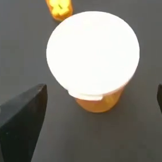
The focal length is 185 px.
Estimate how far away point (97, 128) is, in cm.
14.1
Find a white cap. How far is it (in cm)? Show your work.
Pixel: (94, 60)
Edges: (61, 22), (125, 86)
Size in the image = √((125 − 61)² + (86 − 22)²) = 91 px
Physical size ≈ 4.8 cm
Depth = focal length × physical size / size in the image = 185 × 4.8 / 91 = 9.8 cm
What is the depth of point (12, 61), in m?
0.172
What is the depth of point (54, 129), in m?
0.144
